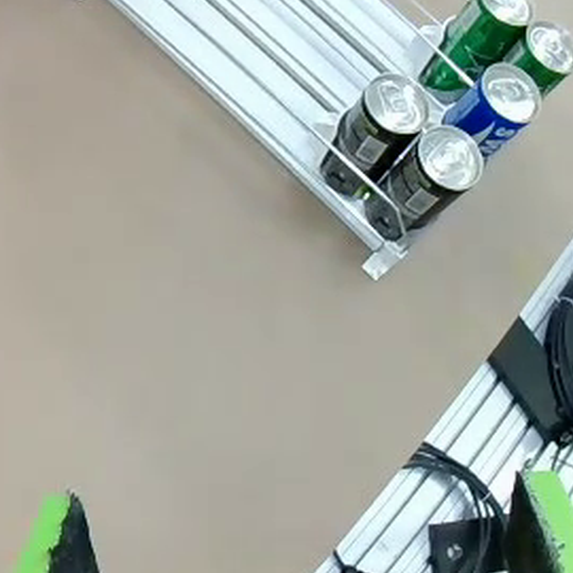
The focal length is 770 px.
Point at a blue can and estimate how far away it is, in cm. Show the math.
Pixel: (504, 100)
Edges: (474, 88), (518, 128)
Size in the image = sqrt((518 - 474)^2 + (128 - 88)^2) = 59 px
True size: about 4.4 cm
Depth = focal length * true size / size in the image = 770 * 4.4 / 59 = 57.4 cm
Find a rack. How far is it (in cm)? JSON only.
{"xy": [264, 15], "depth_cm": 68.0}
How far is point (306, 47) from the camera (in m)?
0.678
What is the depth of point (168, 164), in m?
0.622
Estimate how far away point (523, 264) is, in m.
0.672
